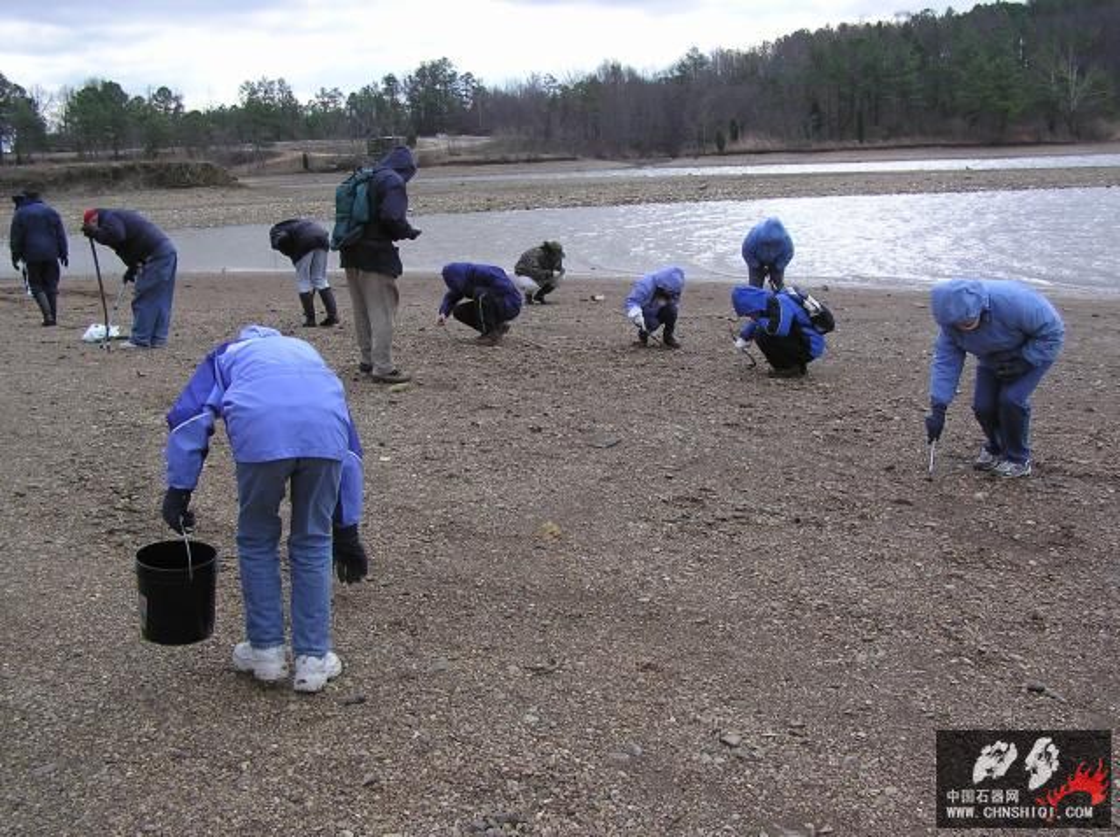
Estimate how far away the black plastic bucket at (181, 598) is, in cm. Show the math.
Edge pixels: (176, 539), (176, 646)
Real size: about 39.1 cm
Size in the image = 646 - 539 = 107 px
Focal length: about 1130 px
Depth = focal length * real size / size in the image = 1130 * 39.1 / 107 = 412.9 cm
